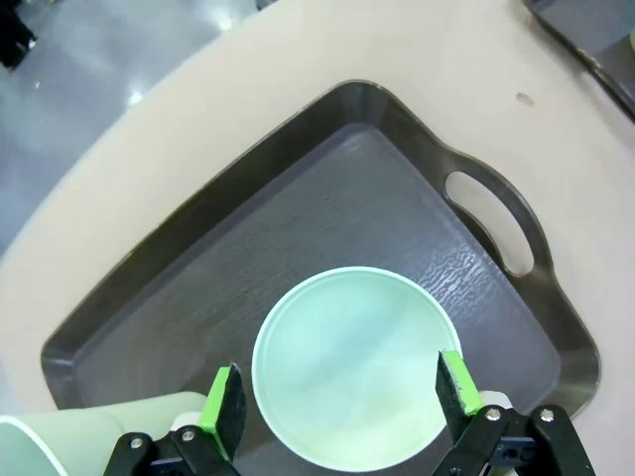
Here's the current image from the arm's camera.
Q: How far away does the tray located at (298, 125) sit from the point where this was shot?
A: I'd estimate 0.250 metres.
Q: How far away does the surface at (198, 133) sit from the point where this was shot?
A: I'd estimate 0.292 metres.
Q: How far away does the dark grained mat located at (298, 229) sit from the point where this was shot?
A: I'd estimate 0.257 metres.
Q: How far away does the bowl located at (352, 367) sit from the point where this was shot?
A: I'd estimate 0.213 metres.
